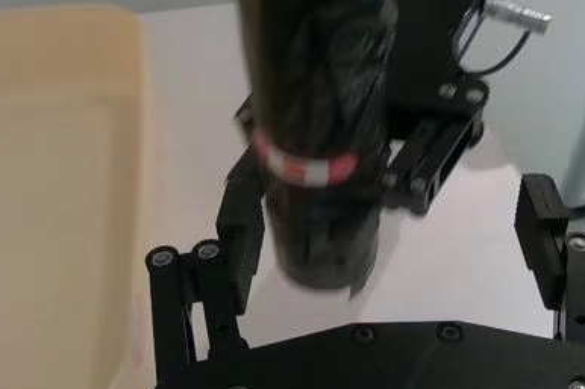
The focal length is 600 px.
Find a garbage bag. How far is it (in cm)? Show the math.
Pixel: (315, 70)
Edges: (249, 80), (384, 80)
Apparent size = 384 - 249 = 135 px
Actual size: about 3.4 cm
Depth = focal length * actual size / apparent size = 600 * 3.4 / 135 = 15.1 cm
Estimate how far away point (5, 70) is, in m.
0.506
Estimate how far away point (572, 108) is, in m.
1.279
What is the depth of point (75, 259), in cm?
42.0
